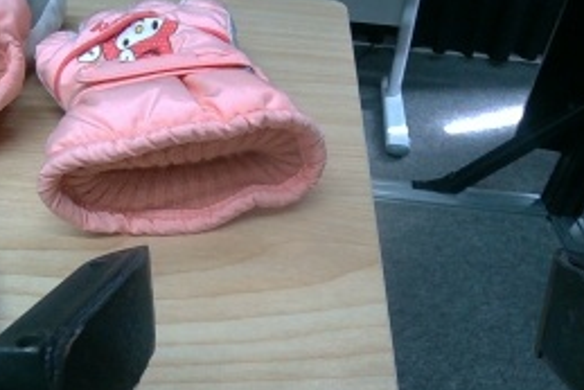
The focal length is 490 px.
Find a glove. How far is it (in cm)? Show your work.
Location: (183, 145)
Opposite edges: (65, 118), (301, 113)
Span in the image = sqrt((301 - 65)**2 + (118 - 113)**2) = 236 px
Actual span ~ 8.3 cm
Distance from the camera = focal length * actual span / span in the image = 490 * 8.3 / 236 = 17.2 cm
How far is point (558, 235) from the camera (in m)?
1.182
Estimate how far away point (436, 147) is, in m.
1.422
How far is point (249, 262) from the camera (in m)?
0.179
